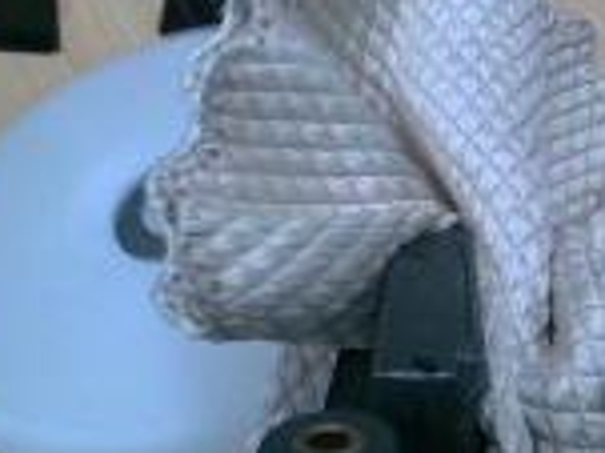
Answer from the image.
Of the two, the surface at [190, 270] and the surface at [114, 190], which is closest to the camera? surface at [190, 270]
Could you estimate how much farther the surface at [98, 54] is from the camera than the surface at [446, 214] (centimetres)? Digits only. 27.5
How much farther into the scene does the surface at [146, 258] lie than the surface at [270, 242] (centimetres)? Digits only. 2.2
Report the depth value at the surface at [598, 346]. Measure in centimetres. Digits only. 8.3
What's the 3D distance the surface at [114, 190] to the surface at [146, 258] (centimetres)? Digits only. 1.4
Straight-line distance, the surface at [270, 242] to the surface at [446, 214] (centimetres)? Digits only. 2.1
